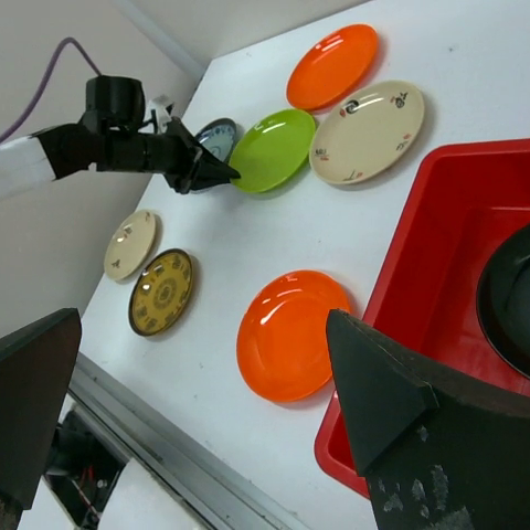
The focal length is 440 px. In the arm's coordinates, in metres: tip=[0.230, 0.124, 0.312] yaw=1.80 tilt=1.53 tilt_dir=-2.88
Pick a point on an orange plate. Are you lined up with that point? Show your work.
Orange plate: pixel (283, 352)
Spot straight below the gripper: (476, 463)
Gap right in the picture ~ -0.158 m
Gap up in the picture ~ 0.137 m
Picture right, in the arm's axes = (cos(yaw), sin(yaw)) = (cos(1.80), sin(1.80)) = (-0.227, 0.974)
Picture up, in the arm's axes = (-sin(yaw), cos(yaw)) = (-0.974, -0.227)
Move = gap right * picture right + gap up * picture up = -0.158 * (-0.227, 0.974) + 0.137 * (-0.974, -0.227) = (-0.098, -0.185) m
New position = tip + move = (0.230, 0.124) + (-0.098, -0.185) = (0.132, -0.061) m
Length of the move = sqrt((-0.098)**2 + (-0.185)**2) = 0.209 m
Lined up (within 0.02 m)? 0.209 >= 0.02, so no
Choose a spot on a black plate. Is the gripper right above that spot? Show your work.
Black plate: pixel (519, 297)
Spot straight below the gripper: (476, 463)
Gap right in the picture ~ 0.073 m
Gap up in the picture ~ 0.111 m
Picture right, in the arm's axes = (cos(yaw), sin(yaw)) = (cos(1.80), sin(1.80)) = (-0.227, 0.974)
Picture up, in the arm's axes = (-sin(yaw), cos(yaw)) = (-0.974, -0.227)
Move = gap right * picture right + gap up * picture up = 0.073 * (-0.227, 0.974) + 0.111 * (-0.974, -0.227) = (-0.125, 0.046) m
New position = tip + move = (0.230, 0.124) + (-0.125, 0.046) = (0.105, 0.170) m
Length of the move = sqrt((-0.125)**2 + 0.046**2) = 0.133 m
Lined up (within 0.02 m)? 0.133 >= 0.02, so no
